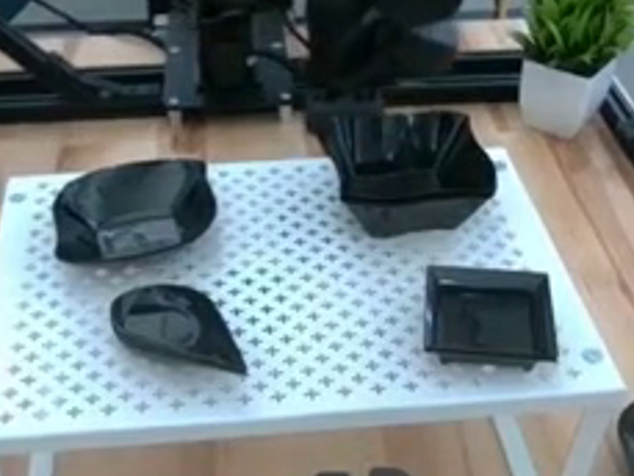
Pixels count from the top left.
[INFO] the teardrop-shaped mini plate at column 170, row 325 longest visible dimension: 0.061 m
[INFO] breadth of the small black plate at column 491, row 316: 0.062 m
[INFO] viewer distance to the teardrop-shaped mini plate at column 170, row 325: 0.430 m
